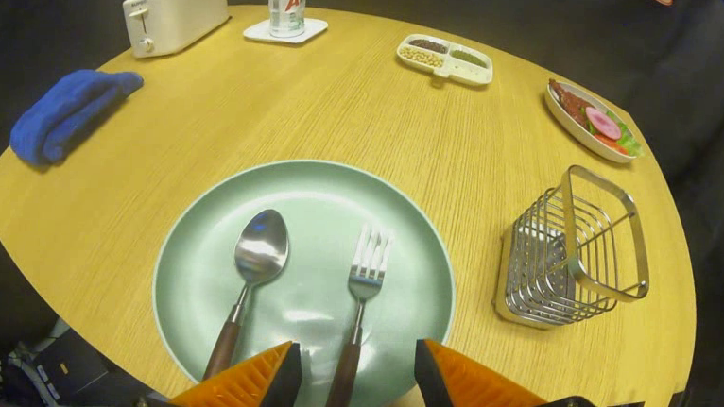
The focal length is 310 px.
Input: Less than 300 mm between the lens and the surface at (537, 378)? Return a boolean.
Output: True
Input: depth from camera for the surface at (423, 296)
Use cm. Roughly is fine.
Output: Roughly 20 cm
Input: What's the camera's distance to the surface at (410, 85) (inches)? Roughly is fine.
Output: Roughly 15 in
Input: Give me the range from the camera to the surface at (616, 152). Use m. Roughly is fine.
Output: Roughly 0.32 m
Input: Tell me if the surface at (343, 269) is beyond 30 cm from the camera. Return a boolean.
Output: False
